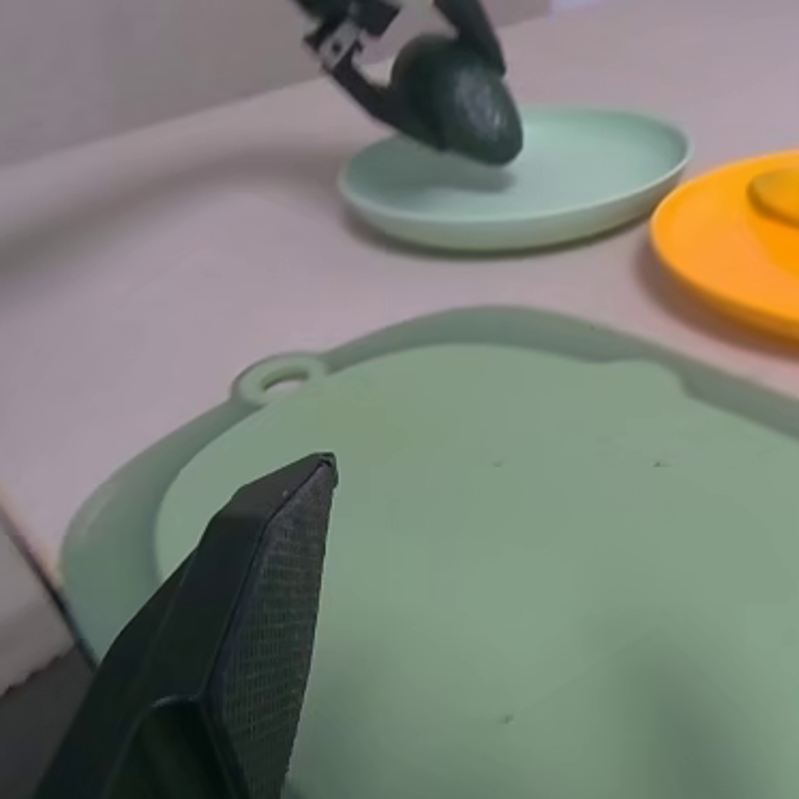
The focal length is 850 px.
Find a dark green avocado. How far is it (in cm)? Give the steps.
Pixel: (448, 84)
Opposite edges: (415, 39), (511, 159)
Size in pixels = sqrt((511 - 415)^2 + (159 - 39)^2) = 154 px
Physical size: about 7.2 cm
Depth = focal length * physical size / size in pixels = 850 * 7.2 / 154 = 39.7 cm
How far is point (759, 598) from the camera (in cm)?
21.7
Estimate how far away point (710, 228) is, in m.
0.382
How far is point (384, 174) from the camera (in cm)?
46.7
